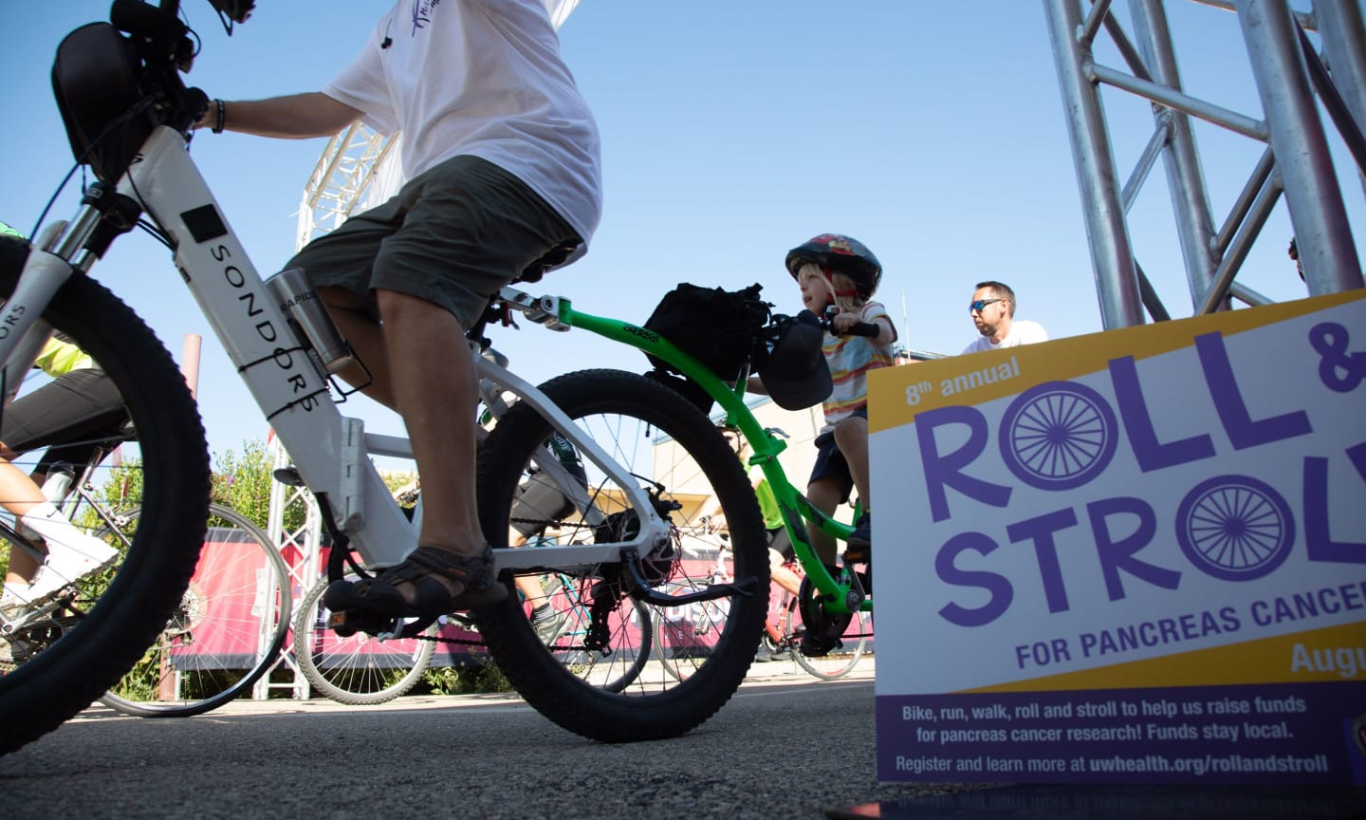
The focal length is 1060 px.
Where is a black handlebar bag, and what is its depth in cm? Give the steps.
Location: (102, 99)
Endpoints: (89, 24), (117, 179)
Size in the image = sqrt((117 - 89)**2 + (179 - 24)**2) = 158 px
True size ~ 21.8 cm
Distance = focal length * true size / size in the image = 1060 * 21.8 / 158 = 146.3 cm
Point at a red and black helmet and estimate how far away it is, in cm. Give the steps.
Location: (839, 260)
Endpoints: (794, 248), (881, 272)
Size in the image = sqrt((881 - 794)**2 + (272 - 248)**2) = 90 px
True size ~ 25.1 cm
Distance = focal length * true size / size in the image = 1060 * 25.1 / 90 = 295.6 cm
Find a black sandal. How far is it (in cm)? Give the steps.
Location: (422, 587)
Endpoints: (323, 599), (505, 586)
Size in the image = sqrt((505 - 323)**2 + (599 - 586)**2) = 182 px
True size ~ 24.7 cm
Distance = focal length * true size / size in the image = 1060 * 24.7 / 182 = 143.9 cm
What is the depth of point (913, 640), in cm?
118.7
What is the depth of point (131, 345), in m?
1.386
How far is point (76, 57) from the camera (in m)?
1.456
